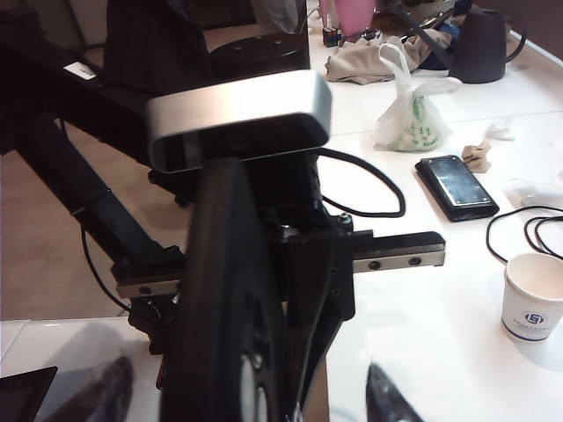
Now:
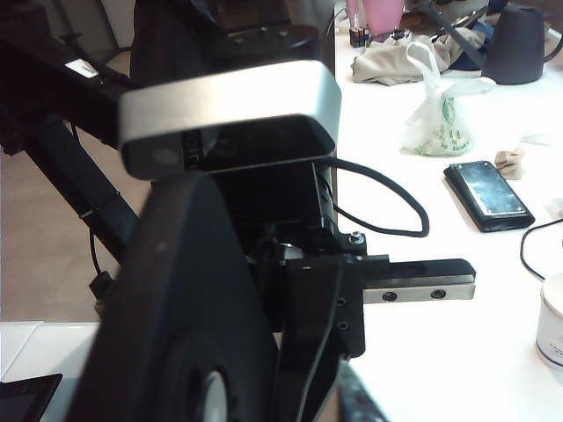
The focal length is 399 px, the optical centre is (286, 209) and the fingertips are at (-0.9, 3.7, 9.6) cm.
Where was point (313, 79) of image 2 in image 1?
[310, 85]
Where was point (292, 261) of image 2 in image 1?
[292, 237]
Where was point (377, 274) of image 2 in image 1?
[364, 247]
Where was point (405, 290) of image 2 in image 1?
[387, 259]
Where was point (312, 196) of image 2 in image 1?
[306, 183]
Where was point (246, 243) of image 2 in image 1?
[260, 219]
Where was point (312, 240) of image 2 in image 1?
[307, 220]
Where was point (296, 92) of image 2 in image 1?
[297, 95]
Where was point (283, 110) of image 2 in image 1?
[287, 110]
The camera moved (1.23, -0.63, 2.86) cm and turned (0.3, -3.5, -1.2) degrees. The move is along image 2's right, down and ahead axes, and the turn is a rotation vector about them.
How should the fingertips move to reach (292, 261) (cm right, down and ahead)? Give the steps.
Same point in image 1: (292, 237)
Lens distortion: small
With the camera's turn undone = (292, 237) rotated by (-0.3, 3.5, 1.2) degrees = (316, 240)
Parallax in x = 316 - 292 = 24 px
Pixels from centre = 316 - 286 = 30 px
Depth = (focal length × move right - pixels from centre × move ahead) / parallax = (399 × 1.23 - 30 × 2.86) / 24 = (490.77 - 85.8) / 24 = 404.97 / 24 = 16.9 cm
Right of the camera = (x - centre x) × depth / focal length = (292 - 286) × 16.9 / 399 = 0.3 cm
Down from the camera = (y - centre y) × depth / focal length = (261 - 209) × 16.9 / 399 = 2.2 cm
Offset = (right, down, depth) - fingertips = (0.3, 2.2, 16.9) - (-0.9, 3.7, 9.6) = (1.2, -1.5, 7.3) cm
If I closed now, would that point be between the fingertips? no
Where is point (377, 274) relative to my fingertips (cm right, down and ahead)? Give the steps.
Same point in image 1: (364, 247)
Lens distortion: small
With the camera's turn undone = (364, 247) rotated by (-0.3, 3.5, 1.2) degrees = (389, 252)
Parallax in y = 252 - 274 = -22 px
Pixels from centre = 252 - 209 = 43 px
Depth = (focal length × move down - pixels from centre × move ahead) / parallax = (399 × (-0.63) - 43 × 2.86) / (-22) = (-251.37 - 122.98) / (-22) = -374.35 / (-22) = 17.0 cm
Right of the camera = (x - centre x) × depth / focal length = (377 - 286) × 17.0 / 399 = 3.9 cm
Down from the camera = (y - centre y) × depth / focal length = (274 - 209) × 17.0 / 399 = 2.8 cm
Offset = (right, down, depth) - fingertips = (3.9, 2.8, 17.0) - (-0.9, 3.7, 9.6) = (4.8, -0.9, 7.4) cm
If I closed now, would that point be between the fingertips? no
